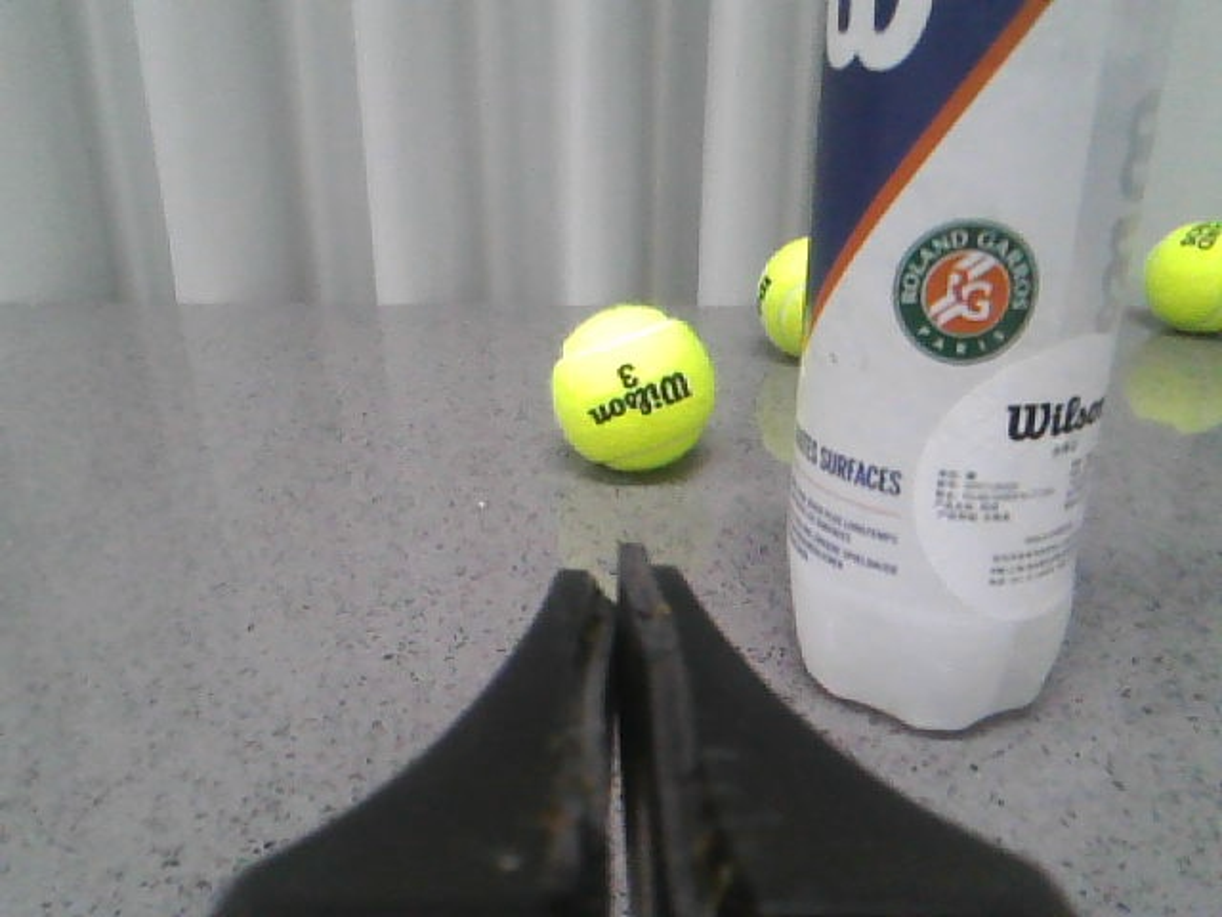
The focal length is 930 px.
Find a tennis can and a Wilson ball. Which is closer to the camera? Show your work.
Tennis can: pixel (946, 423), depth ~ 21.0 cm
Wilson ball: pixel (631, 388), depth ~ 36.1 cm
Compare the depths: 21.0 < 36.1
Closer: tennis can
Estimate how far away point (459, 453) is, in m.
0.414
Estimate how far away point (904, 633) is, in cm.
23.3
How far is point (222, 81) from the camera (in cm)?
62.2
